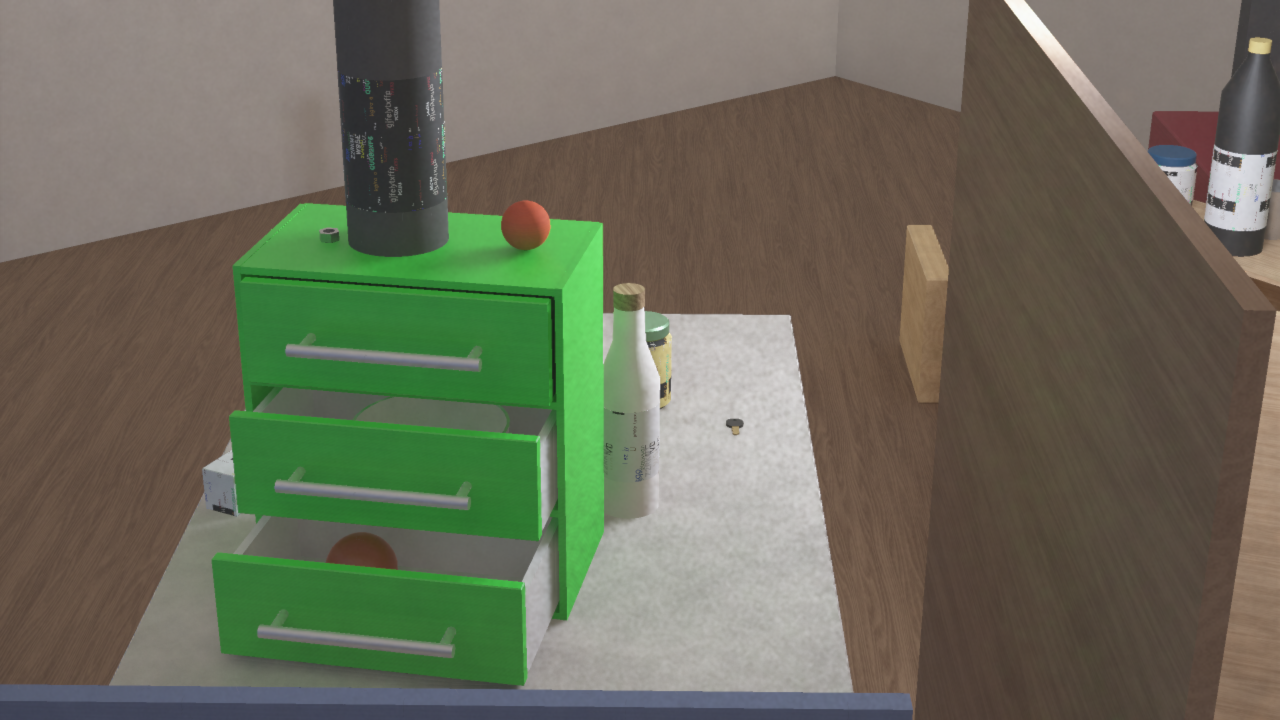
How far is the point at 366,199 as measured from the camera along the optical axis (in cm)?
155.6

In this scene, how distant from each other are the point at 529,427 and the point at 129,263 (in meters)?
3.243

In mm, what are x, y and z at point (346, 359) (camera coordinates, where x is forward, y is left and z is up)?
(1513, 242, 0)

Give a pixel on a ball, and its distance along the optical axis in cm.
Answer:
[525, 225], 156.2 cm

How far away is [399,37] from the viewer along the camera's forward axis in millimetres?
1498

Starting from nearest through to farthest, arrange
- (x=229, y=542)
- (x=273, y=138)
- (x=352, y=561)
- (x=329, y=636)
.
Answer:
1. (x=329, y=636)
2. (x=352, y=561)
3. (x=229, y=542)
4. (x=273, y=138)

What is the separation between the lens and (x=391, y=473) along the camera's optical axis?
1534mm

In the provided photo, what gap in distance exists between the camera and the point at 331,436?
1531mm

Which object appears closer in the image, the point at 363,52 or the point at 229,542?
the point at 363,52

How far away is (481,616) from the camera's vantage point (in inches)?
59.09

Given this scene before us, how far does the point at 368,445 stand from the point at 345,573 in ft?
0.353

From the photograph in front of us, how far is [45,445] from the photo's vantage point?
3721mm

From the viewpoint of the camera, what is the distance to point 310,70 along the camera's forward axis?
16.664 feet

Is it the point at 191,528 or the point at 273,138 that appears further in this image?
the point at 273,138

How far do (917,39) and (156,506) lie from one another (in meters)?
3.439

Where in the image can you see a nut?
(329,235)

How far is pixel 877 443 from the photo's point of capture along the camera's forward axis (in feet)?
12.283

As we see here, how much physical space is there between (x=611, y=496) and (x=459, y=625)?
0.327 metres

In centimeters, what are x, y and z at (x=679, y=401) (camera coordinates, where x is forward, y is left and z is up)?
(205.5, -4.4, -4.7)
